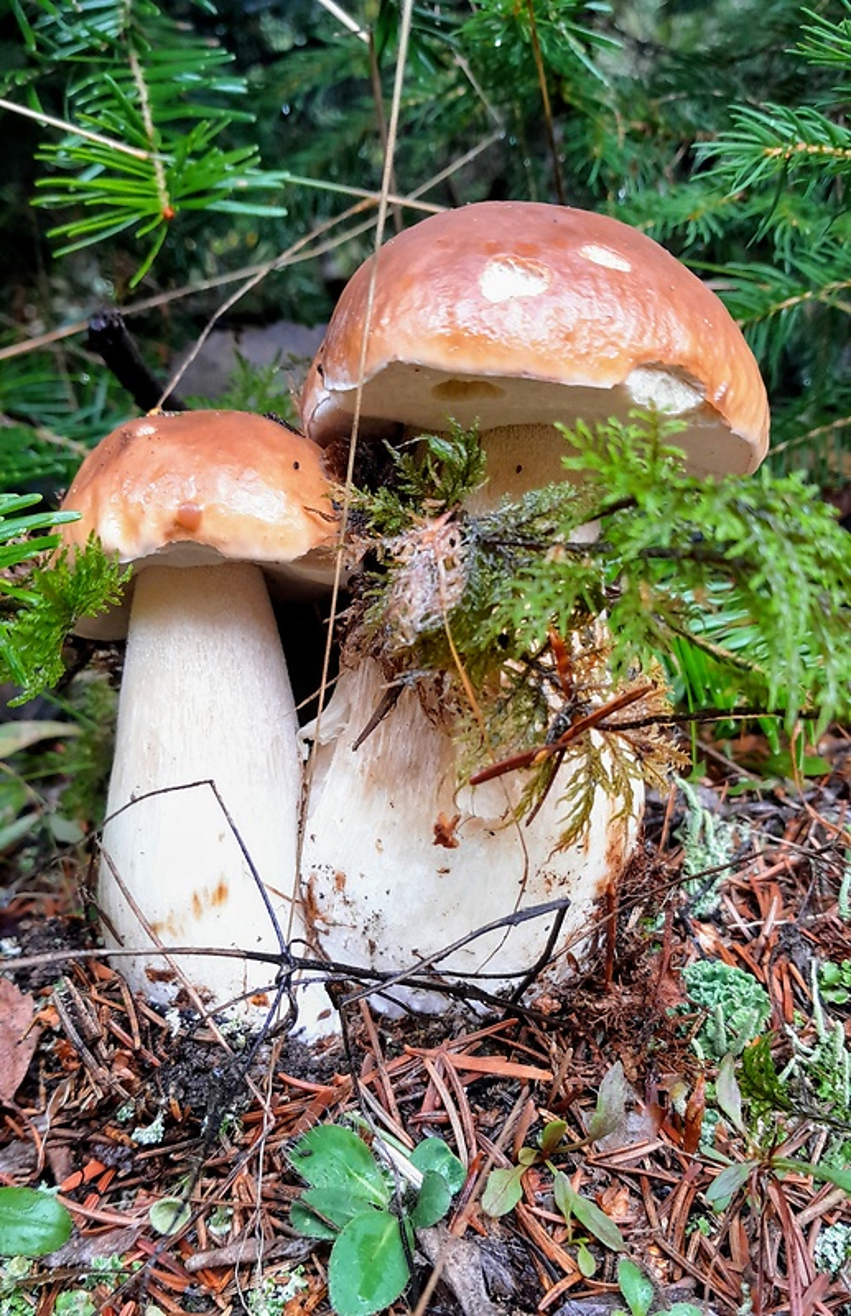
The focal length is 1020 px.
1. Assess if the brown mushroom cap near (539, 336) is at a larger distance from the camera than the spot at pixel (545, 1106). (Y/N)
N
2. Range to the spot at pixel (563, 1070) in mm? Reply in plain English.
Roughly 230 millimeters.
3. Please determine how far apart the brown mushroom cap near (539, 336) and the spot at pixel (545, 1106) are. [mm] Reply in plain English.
Estimated: 168 millimeters.
